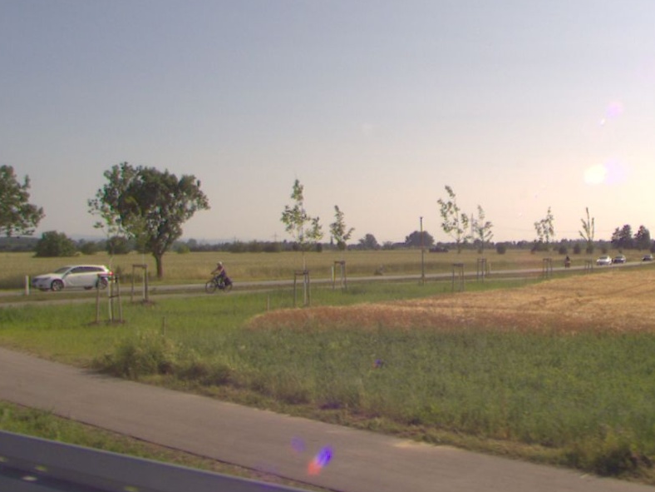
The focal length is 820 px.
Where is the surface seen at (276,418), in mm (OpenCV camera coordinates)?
(-916, 3132, 15693)

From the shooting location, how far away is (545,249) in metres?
67.1

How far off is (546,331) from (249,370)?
1194cm

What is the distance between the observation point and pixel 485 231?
60044 mm

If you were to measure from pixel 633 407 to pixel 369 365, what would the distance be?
7473 mm

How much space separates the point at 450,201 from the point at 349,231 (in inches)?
255

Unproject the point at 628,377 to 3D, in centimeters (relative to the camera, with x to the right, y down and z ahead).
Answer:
(692, 290, 1793)

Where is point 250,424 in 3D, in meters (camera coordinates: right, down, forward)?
(-1.34, 3.11, 15.10)

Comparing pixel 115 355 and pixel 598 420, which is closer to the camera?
pixel 598 420

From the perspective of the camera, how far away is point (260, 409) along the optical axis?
16.6 metres

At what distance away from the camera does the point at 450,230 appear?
49.8 m

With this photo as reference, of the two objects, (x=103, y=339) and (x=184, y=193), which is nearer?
(x=103, y=339)

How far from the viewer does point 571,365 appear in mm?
19549

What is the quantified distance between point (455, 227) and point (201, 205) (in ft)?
101

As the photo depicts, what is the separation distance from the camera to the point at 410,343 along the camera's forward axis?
2360cm

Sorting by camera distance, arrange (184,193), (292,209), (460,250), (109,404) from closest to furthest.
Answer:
(109,404) → (292,209) → (460,250) → (184,193)

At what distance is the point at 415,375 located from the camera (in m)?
18.8

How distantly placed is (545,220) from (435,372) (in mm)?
51499

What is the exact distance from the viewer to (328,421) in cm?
1533

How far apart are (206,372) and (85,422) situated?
4.64m

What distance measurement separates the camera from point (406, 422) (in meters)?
15.2

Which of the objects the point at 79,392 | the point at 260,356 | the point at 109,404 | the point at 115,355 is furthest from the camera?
the point at 115,355

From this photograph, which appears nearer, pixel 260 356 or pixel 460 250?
pixel 260 356
